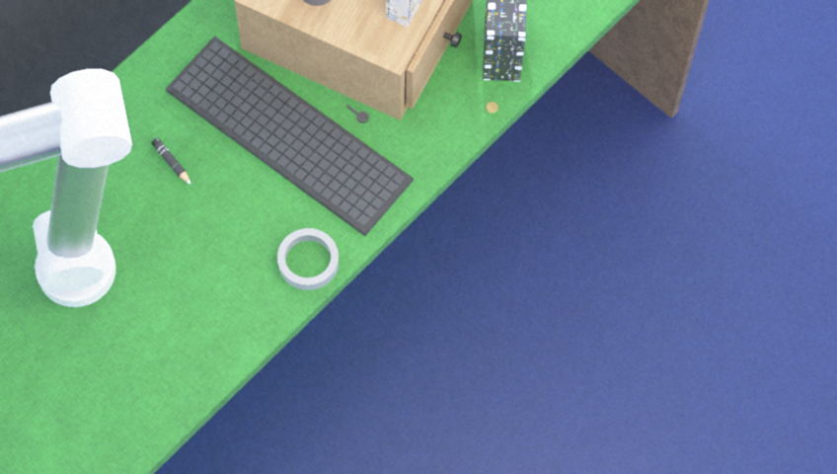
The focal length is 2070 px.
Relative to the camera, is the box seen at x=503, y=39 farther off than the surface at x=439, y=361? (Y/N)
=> N
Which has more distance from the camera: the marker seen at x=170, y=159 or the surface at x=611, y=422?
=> The surface at x=611, y=422
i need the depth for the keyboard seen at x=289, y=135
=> 11.4 feet
